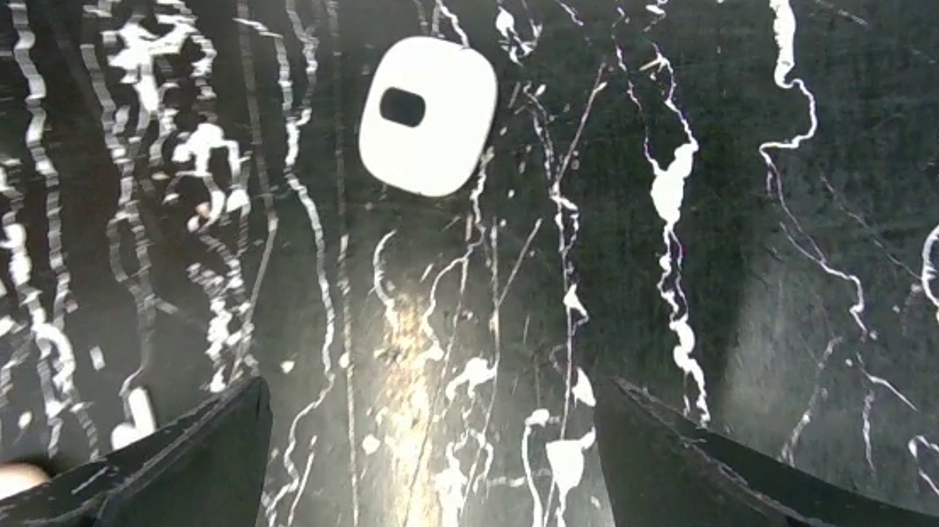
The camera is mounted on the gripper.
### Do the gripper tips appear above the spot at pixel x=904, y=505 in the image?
Yes.

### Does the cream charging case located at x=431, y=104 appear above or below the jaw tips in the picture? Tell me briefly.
The cream charging case located at x=431, y=104 appears above the jaw tips in the picture.

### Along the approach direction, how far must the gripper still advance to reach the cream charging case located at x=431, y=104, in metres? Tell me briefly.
Looks like 0.121 m.

